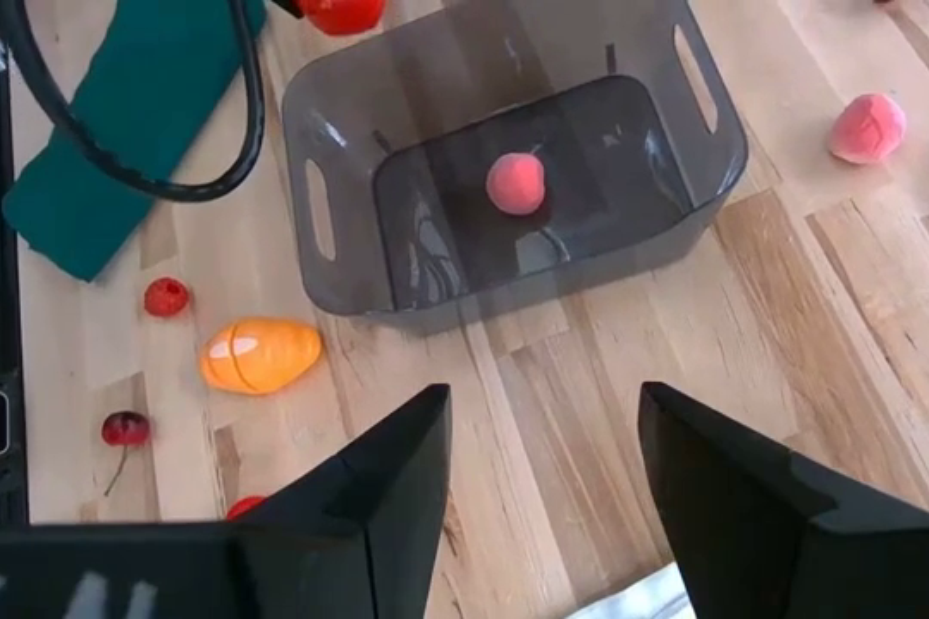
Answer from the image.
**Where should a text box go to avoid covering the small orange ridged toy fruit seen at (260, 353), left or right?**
right

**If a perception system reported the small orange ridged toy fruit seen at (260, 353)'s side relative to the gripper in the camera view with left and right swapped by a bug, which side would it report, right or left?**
right

